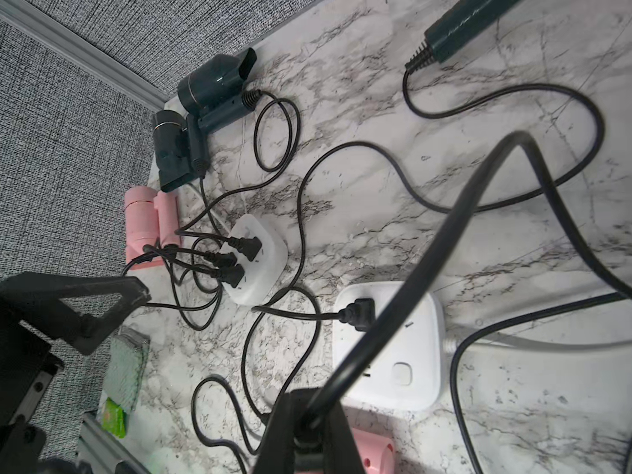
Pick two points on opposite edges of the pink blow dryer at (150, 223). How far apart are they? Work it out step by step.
True span ~ 9.8 cm
Edges: (125, 224), (177, 223)
Span in pixels = sqrt((177 - 125)**2 + (224 - 223)**2) = 52 px
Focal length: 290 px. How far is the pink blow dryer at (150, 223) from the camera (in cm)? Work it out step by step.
Depth = focal length * true span / span in pixels = 290 * 9.8 / 52 = 54.7 cm
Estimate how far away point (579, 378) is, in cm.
19.6
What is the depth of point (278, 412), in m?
0.08
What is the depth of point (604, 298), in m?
0.19
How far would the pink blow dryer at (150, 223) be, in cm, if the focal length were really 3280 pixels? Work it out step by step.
Depth = focal length * true span / span in pixels = 3280 * 9.8 / 52 = 618.2 cm
